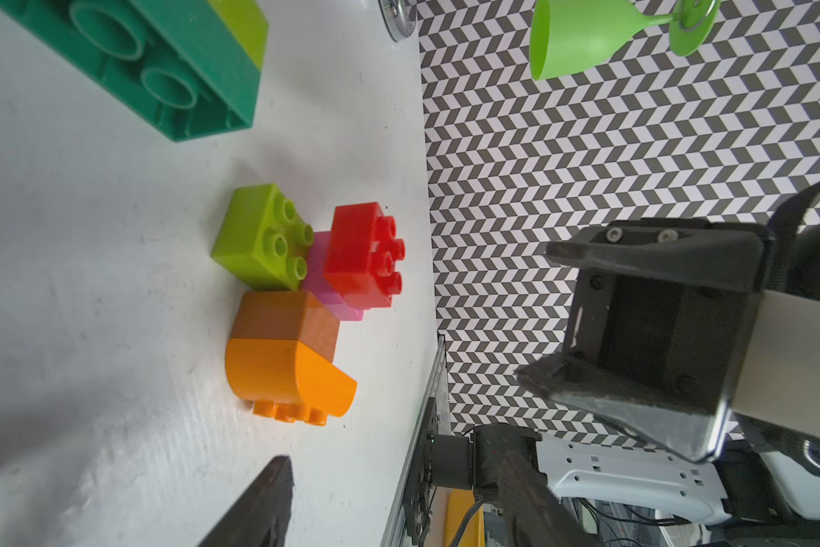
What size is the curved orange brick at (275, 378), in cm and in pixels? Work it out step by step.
Actual span ≈ 6.2 cm
Edges: (226, 373), (356, 388)
Span in pixels = √((356 - 226)² + (388 - 373)²) = 131 px
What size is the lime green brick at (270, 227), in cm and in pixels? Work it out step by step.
Actual span ≈ 3.9 cm
Edges: (250, 286), (283, 194)
Span in pixels = √((283 - 250)² + (286 - 194)²) = 98 px
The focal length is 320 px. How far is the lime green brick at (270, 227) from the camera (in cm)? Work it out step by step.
Distance = focal length · actual span / span in pixels = 320 · 3.9 / 98 = 12.7 cm
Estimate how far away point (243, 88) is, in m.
0.095
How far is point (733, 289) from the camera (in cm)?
12.2
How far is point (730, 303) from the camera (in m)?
0.131
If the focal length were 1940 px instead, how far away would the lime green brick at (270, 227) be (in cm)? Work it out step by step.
Distance = focal length · actual span / span in pixels = 1940 · 3.9 / 98 = 77.2 cm
